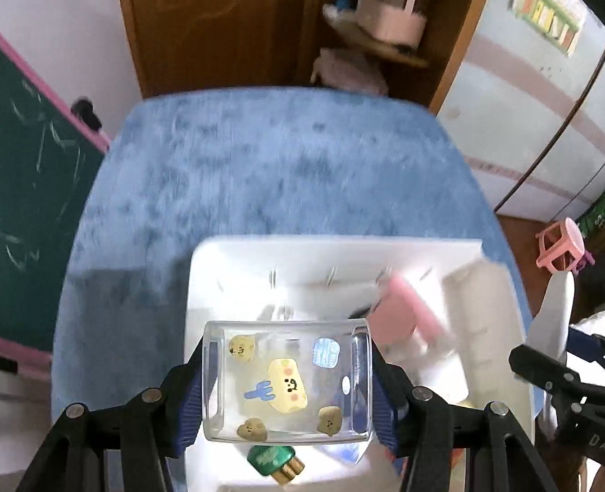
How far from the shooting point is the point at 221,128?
41.4 cm

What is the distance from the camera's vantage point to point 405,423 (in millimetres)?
64

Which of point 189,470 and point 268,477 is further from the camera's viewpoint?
point 268,477

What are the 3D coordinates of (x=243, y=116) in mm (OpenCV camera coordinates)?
(-98, -225, 435)

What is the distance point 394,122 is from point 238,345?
1.699 ft

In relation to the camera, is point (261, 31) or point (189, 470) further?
point (261, 31)

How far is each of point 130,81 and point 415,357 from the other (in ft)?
4.991

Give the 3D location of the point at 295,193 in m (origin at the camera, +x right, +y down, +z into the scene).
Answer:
(-0.009, -0.068, 0.356)

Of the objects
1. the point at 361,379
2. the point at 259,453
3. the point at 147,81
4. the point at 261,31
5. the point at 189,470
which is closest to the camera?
the point at 361,379

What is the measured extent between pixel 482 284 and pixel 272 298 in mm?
239

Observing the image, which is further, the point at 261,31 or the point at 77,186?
the point at 261,31

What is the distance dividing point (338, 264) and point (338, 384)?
0.175m

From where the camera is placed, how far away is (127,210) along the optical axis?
31.6 cm

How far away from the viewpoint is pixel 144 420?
2.17 inches

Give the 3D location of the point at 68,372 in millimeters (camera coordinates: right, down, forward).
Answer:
(-261, 136, 202)

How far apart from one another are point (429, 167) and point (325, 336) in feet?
1.394

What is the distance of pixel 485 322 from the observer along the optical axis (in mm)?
256

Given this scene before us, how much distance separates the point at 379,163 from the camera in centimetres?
41.0

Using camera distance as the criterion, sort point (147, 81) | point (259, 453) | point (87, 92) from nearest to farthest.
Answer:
point (259, 453), point (87, 92), point (147, 81)

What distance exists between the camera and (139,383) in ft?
0.710

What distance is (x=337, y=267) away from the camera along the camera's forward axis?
264 mm

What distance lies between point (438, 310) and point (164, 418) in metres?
0.311

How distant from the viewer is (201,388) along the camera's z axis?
0.263 ft
